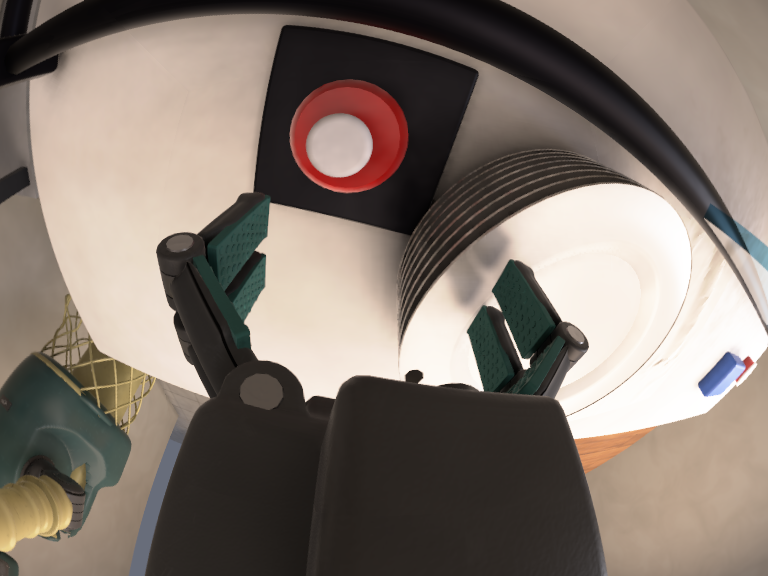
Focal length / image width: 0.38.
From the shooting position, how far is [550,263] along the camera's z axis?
15.1cm

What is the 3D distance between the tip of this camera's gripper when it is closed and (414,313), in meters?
0.037

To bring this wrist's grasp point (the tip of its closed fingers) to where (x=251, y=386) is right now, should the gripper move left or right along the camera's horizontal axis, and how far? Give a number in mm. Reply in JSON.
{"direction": "left", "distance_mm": 23}

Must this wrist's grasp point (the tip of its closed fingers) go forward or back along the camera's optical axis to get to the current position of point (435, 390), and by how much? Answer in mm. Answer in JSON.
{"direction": "back", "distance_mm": 105}

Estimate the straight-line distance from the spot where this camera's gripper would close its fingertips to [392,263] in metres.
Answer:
0.119

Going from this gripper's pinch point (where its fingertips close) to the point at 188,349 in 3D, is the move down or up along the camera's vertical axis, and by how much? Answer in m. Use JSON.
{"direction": "down", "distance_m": 0.030}

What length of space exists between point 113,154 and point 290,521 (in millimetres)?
337

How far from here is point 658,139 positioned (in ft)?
0.311

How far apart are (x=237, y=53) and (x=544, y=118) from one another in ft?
0.769

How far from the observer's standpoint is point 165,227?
0.229 meters

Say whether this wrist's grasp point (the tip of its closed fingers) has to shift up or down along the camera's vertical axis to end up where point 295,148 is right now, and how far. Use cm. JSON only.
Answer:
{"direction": "up", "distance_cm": 7.3}

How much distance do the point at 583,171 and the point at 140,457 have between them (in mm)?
3170

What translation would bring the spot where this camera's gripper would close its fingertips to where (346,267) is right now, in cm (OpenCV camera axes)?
(-3.3, -1.1, 12.1)

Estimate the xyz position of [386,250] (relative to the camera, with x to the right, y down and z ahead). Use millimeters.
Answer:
(2, -32, 246)

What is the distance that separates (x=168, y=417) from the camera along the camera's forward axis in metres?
2.215

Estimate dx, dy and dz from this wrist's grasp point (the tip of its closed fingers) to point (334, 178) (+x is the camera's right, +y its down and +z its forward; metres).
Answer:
(-0.028, -0.057, 0.025)

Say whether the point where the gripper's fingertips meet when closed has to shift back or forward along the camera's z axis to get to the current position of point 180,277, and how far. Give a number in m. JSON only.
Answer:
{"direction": "back", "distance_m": 0.068}

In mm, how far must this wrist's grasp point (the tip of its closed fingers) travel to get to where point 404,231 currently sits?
99

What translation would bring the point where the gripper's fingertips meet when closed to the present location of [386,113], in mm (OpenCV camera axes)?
(2, -87, 2)

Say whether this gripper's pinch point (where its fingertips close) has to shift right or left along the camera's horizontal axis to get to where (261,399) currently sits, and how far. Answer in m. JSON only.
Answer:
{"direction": "left", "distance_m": 0.021}
